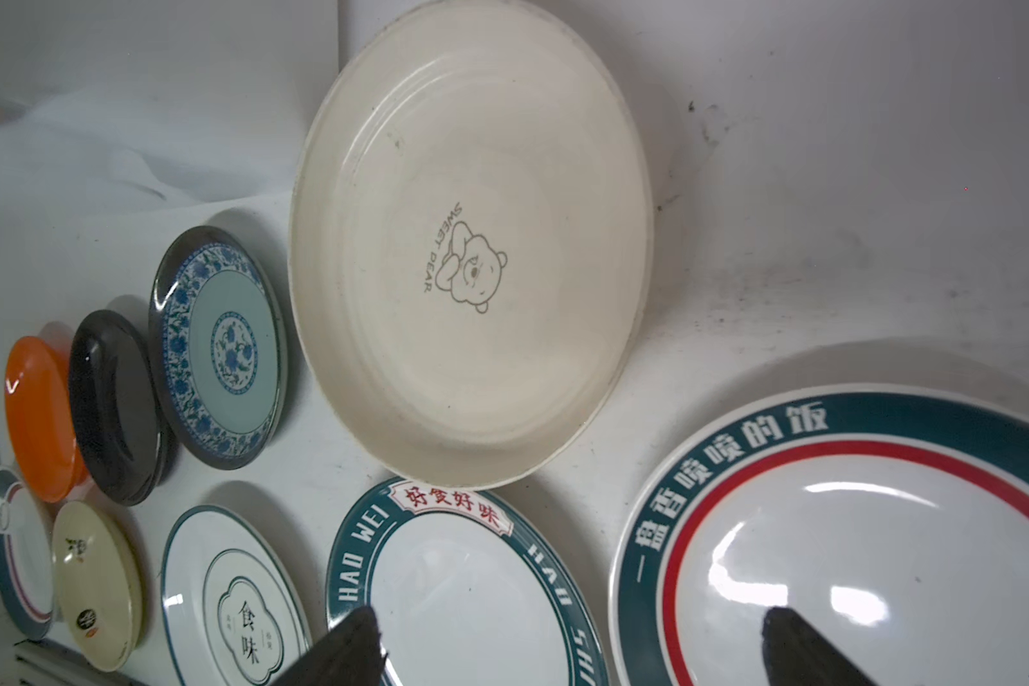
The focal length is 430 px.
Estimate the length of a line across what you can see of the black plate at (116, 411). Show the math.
Physical size ≈ 15.0 cm
Edges: (89, 314), (141, 500)
Size in the image = √((141 − 89)² + (500 − 314)²) = 193 px
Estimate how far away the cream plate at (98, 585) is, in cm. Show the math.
Physical size ≈ 15.3 cm
Edges: (83, 502), (114, 670)
Size in the image = √((114 − 83)² + (670 − 502)²) = 171 px
Distance = focal length × physical size ÷ size in the image = 430 × 15.3 ÷ 171 = 38.5 cm
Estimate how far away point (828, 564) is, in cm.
16.6
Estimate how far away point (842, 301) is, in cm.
15.7
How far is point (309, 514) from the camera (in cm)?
29.2
